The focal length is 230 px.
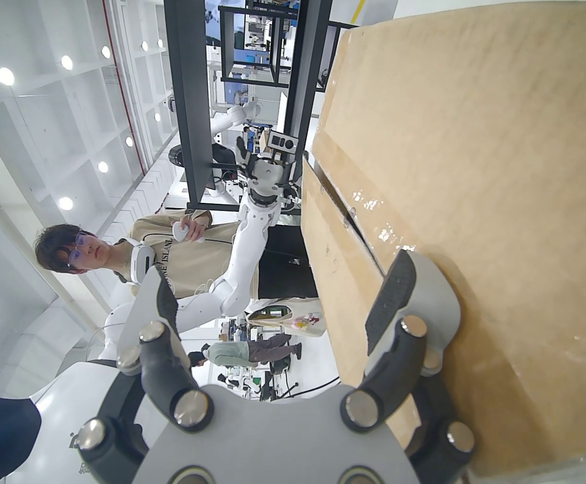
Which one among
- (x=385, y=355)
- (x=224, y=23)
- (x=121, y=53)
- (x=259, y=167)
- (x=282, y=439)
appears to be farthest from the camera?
(x=121, y=53)

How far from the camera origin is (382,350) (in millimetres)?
72

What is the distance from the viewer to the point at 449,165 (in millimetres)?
92

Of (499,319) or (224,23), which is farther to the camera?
(224,23)

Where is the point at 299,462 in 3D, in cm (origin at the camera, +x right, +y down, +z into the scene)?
(0.1, 4.6, 4.6)

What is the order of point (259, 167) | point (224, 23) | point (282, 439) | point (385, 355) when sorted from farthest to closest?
point (224, 23)
point (259, 167)
point (385, 355)
point (282, 439)

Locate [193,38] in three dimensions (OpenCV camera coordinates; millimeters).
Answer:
(-270, -551, 575)

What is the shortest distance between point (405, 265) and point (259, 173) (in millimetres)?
385

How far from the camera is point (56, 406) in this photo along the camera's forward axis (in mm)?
325

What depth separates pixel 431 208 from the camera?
3.99 inches

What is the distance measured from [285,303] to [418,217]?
1218mm

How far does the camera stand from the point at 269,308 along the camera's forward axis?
4.148 feet

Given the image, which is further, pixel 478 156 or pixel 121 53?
pixel 121 53

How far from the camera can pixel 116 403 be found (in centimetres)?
6.7

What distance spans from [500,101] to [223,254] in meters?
0.884

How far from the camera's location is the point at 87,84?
10.635ft

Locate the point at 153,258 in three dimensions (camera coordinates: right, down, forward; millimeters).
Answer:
(-534, 66, 861)

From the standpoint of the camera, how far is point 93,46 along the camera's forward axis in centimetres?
324.4

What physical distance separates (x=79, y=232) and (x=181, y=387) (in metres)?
1.069

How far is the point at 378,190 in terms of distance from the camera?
142 millimetres

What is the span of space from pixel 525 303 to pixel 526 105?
0.059 metres

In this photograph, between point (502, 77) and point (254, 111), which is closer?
point (502, 77)

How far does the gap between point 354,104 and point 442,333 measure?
0.175 metres
